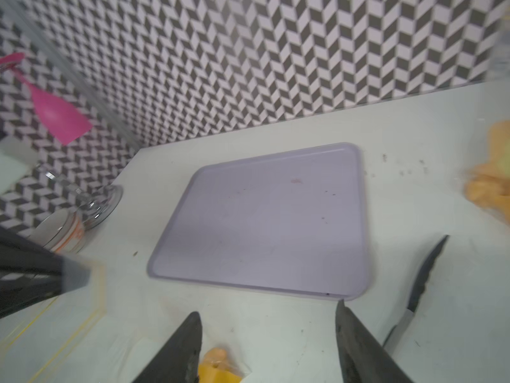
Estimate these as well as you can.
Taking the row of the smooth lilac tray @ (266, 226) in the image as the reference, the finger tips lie below it.
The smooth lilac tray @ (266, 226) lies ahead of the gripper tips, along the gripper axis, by 23.5 cm.
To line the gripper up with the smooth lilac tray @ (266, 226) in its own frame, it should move 2.7 cm to the right and 11.2 cm down.
